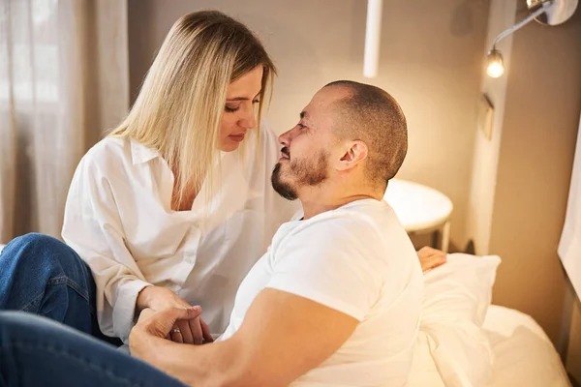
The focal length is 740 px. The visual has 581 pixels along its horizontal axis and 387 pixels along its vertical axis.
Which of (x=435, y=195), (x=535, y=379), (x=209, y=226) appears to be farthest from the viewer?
(x=435, y=195)

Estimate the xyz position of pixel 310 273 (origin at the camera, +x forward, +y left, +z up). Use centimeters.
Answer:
(106, -3, -11)

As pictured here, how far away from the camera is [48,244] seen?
1540 mm

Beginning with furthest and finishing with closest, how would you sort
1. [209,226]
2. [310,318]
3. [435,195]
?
[435,195]
[209,226]
[310,318]

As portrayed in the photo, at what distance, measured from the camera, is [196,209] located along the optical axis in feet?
5.97

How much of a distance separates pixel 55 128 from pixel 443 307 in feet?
4.57

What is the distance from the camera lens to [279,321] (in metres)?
1.05

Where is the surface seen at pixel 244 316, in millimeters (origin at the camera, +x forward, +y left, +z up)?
(1134, 70, -189)

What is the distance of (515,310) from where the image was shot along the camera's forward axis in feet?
6.57

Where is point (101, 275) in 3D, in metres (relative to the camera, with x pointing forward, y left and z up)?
(1.66, 0.42, -0.18)

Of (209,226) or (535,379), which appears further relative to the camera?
(209,226)

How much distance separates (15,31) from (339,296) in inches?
64.1

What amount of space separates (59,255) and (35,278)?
0.23 feet

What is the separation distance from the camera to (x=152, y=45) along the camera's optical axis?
2508 mm

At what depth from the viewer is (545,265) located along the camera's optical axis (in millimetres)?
2051

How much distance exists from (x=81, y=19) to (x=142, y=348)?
4.60 ft

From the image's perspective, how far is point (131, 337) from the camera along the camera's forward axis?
125 cm

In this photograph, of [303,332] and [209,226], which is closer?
[303,332]

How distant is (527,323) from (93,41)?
156cm

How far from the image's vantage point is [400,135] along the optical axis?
4.17 feet

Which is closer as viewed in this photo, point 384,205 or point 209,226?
point 384,205

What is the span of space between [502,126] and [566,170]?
0.20 meters

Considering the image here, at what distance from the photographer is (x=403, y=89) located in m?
2.49
